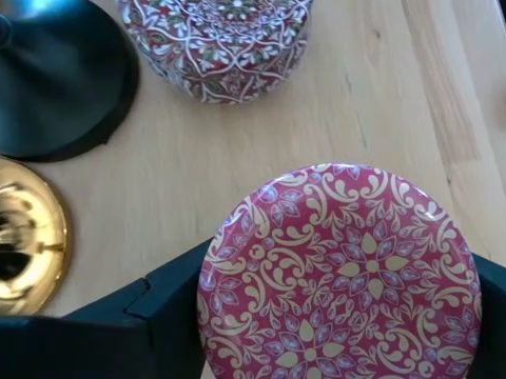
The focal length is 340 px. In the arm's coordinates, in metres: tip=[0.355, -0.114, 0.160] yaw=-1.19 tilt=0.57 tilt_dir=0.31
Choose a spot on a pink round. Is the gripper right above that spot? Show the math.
Pink round: pixel (338, 267)
Spot straight below the gripper: (325, 252)
Gap right in the picture ≈ -0.002 m
Gap up in the picture ≈ -0.005 m
Picture right, in the arm's axes = (cos(yaw), sin(yaw)) = (cos(-1.19), sin(-1.19)) = (0.372, -0.928)
Picture up, in the arm's axes = (-sin(yaw), cos(yaw)) = (0.928, 0.372)
Move = gap right × picture right + gap up × picture up = -0.002 × (0.372, -0.928) + (-0.005) × (0.928, 0.372) = (-0.005, 0.000) m
New position = tip + move = (0.355, -0.114) + (-0.005, 0.000) = (0.350, -0.114) m
Distance to move = √((-0.005)² + 0.000²) = 0.005 m
Lined up (within 0.02 m)? 0.005 < 0.02, so yes
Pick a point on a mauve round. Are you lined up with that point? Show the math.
Mauve round: pixel (218, 47)
Spot straight below the gripper: (325, 252)
Gap right in the picture ≈ -0.033 m
Gap up in the picture ≈ 0.060 m
Picture right, in the arm's axes = (cos(yaw), sin(yaw)) = (cos(-1.19), sin(-1.19)) = (0.372, -0.928)
Picture up, in the arm's axes = (-sin(yaw), cos(yaw)) = (0.928, 0.372)
Move = gap right × picture right + gap up × picture up = -0.033 × (0.372, -0.928) + 0.060 × (0.928, 0.372) = (0.043, 0.053) m
New position = tip + move = (0.355, -0.114) + (0.043, 0.053) = (0.398, -0.061) m
Distance to move = √(0.043² + 0.053²) = 0.068 m
Lined up (within 0.02 m)? 0.068 ≥ 0.02, so no
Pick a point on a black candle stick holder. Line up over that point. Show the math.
Black candle stick holder: pixel (43, 84)
Spot straight below the gripper: (325, 252)
Gap right in the picture ≈ -0.100 m
Gap up in the picture ≈ 0.060 m
Picture right, in the arm's axes = (cos(yaw), sin(yaw)) = (cos(-1.19), sin(-1.19)) = (0.372, -0.928)
Picture up, in the arm's axes = (-sin(yaw), cos(yaw)) = (0.928, 0.372)
Move = gap right × picture right + gap up × picture up = -0.100 × (0.372, -0.928) + 0.060 × (0.928, 0.372) = (0.018, 0.115) m
New position = tip + move = (0.355, -0.114) + (0.018, 0.115) = (0.373, 0.001) m
Distance to move = √(0.018² + 0.115²) = 0.116 m
Lined up to begin with (within 0.02 m)? 0.116 ≥ 0.02, so no
